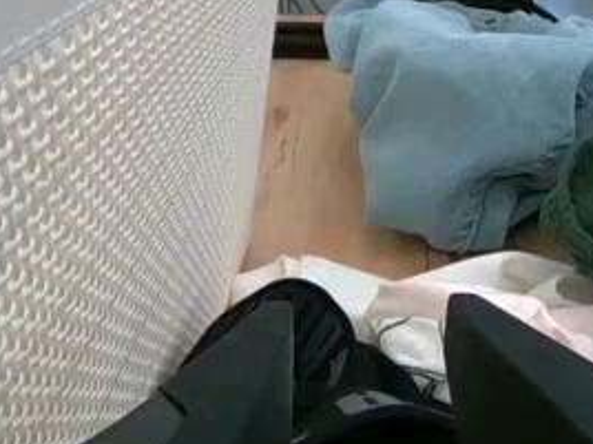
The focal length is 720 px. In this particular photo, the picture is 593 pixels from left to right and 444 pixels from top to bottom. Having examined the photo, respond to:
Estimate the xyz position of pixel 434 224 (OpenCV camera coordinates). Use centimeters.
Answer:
(7.4, 0.1, 38.2)

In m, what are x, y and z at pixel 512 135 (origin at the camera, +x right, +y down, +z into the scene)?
(0.115, -0.046, 0.377)

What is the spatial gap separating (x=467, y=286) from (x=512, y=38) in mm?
177

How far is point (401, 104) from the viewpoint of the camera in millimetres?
390

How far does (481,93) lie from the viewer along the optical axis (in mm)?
380

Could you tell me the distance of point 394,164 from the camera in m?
0.390

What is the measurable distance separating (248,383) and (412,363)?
0.173 meters

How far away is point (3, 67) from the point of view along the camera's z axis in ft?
0.345

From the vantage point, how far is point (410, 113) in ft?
1.278

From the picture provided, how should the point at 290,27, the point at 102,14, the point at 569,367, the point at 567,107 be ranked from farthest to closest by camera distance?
the point at 290,27, the point at 567,107, the point at 102,14, the point at 569,367

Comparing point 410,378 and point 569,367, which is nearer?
point 569,367

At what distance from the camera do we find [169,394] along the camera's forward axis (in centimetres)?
7.3

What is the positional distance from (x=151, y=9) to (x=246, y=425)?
0.358 ft

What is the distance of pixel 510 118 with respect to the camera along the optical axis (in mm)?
378

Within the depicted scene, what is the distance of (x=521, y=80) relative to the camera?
0.377 metres

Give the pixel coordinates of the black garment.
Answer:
[333, 356]

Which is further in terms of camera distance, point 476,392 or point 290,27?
point 290,27

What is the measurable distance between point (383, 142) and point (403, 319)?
156mm

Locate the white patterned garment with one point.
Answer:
(574, 343)

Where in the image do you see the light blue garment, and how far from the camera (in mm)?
(485, 100), 380 mm
